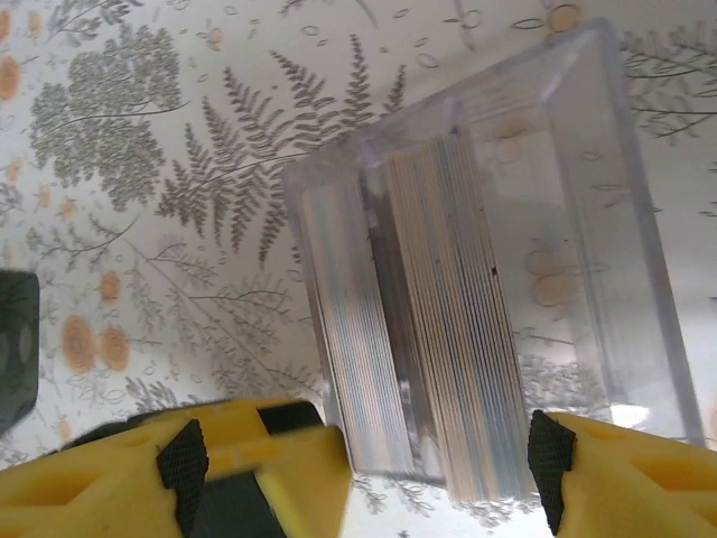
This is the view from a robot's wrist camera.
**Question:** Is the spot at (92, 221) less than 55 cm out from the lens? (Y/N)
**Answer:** Y

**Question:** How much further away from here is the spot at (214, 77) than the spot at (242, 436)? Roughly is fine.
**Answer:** around 7 cm

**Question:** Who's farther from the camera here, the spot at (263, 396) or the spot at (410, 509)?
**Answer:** the spot at (263, 396)

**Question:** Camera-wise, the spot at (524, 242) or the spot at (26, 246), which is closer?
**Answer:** the spot at (524, 242)

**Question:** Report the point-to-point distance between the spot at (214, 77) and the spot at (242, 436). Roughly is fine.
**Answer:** around 17 cm

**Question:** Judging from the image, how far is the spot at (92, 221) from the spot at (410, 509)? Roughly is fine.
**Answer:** around 25 cm

